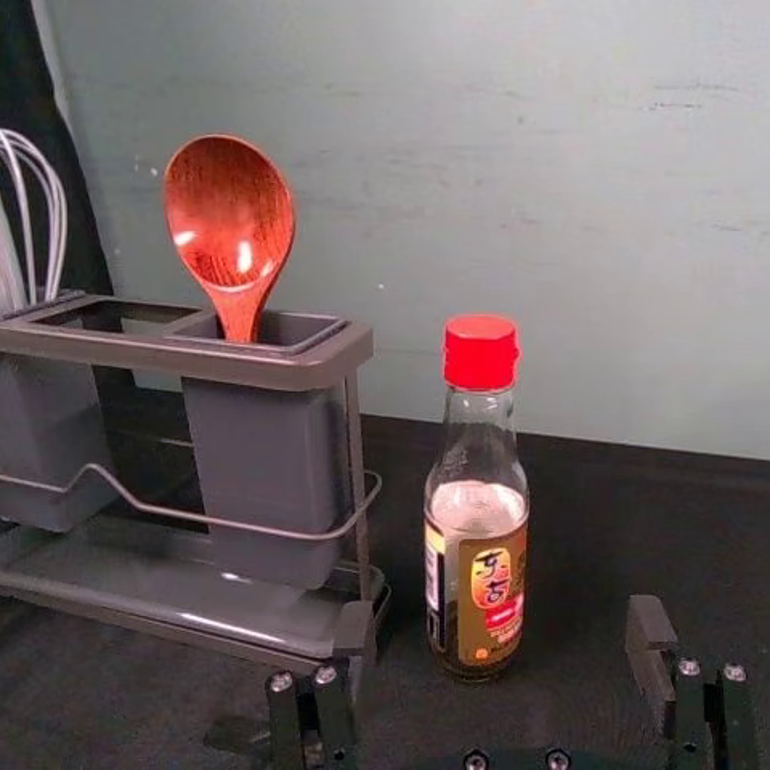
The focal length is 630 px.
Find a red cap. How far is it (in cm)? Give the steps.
Pixel: (482, 352)
Edge pixels: (445, 352), (517, 352)
Size in the image = 517 - 445 = 72 px
Real size ≈ 2.8 cm
Distance = focal length · real size / size in the image = 630 · 2.8 / 72 = 24.5 cm
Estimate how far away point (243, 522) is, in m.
0.285
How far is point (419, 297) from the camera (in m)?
0.840
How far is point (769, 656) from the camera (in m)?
0.313
